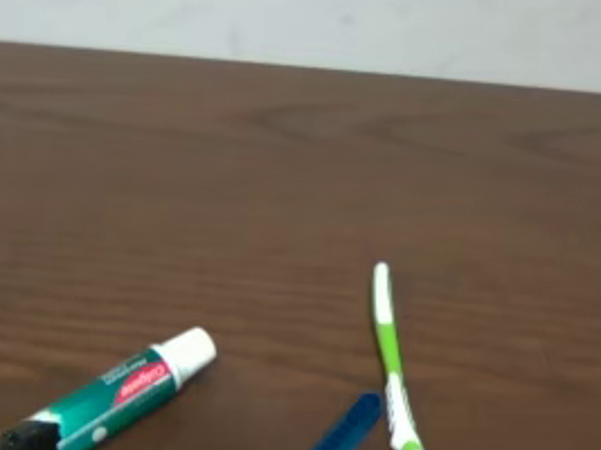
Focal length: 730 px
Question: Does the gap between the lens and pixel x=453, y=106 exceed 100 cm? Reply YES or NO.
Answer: NO.

